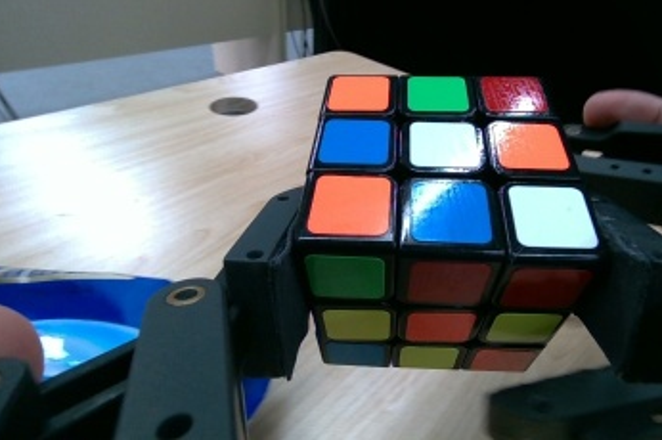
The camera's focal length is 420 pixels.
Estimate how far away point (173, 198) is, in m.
0.31
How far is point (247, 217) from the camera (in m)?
0.30
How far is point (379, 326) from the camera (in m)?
0.09
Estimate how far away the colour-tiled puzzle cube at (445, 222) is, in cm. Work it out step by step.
Physical size ~ 5.6 cm
Opposite edges: (299, 220), (594, 225)
Size in the image = sqrt((594 - 299)**2 + (225 - 220)**2) = 295 px
Depth = focal length * physical size / size in the image = 420 * 5.6 / 295 = 8.0 cm
